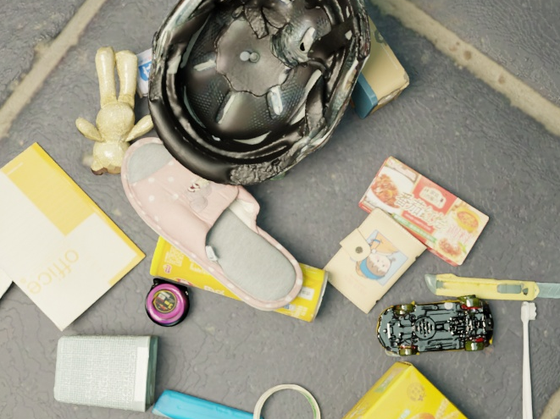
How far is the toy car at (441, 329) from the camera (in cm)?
99.2
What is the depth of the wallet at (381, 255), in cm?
99.4
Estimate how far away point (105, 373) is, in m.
0.905
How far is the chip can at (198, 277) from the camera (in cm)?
97.0
